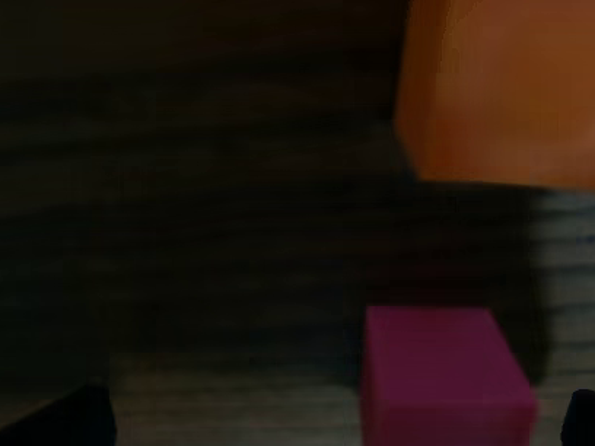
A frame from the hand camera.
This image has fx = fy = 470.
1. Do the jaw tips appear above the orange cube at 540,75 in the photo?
no
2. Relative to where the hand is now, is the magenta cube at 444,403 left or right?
right
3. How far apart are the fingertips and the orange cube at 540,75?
74 millimeters
